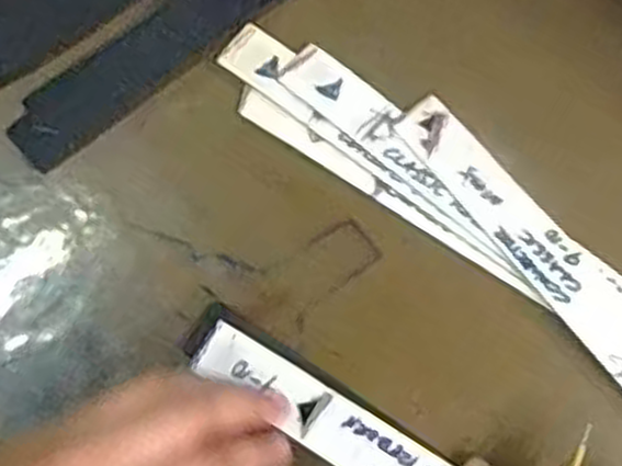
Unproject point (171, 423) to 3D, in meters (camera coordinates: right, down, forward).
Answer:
(-0.049, 0.067, 0.302)

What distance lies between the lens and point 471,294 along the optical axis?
37.4 cm

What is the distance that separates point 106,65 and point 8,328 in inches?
5.05

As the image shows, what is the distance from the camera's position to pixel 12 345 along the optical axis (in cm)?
36.7

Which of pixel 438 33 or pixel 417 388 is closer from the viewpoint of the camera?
pixel 417 388

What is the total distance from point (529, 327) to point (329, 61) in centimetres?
14.9

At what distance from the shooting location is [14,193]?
38.6cm

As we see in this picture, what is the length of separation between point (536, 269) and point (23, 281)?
223 mm

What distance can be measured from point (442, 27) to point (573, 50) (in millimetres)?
63

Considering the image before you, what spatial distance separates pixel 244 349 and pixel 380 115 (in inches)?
4.78

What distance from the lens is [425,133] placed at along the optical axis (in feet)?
1.274

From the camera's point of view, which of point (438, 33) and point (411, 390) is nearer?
point (411, 390)

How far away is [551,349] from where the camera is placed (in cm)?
36.8

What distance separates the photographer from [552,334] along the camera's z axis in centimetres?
36.9

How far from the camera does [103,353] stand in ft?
1.208

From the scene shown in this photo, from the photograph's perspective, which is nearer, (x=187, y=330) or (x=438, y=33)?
(x=187, y=330)

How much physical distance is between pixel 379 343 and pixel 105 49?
0.185 metres

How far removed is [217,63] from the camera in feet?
1.306

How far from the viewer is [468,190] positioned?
0.382 metres

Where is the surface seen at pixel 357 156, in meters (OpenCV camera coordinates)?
(0.021, -0.034, 0.387)

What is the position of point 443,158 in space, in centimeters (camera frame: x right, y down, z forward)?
(5.9, -3.3, 38.5)
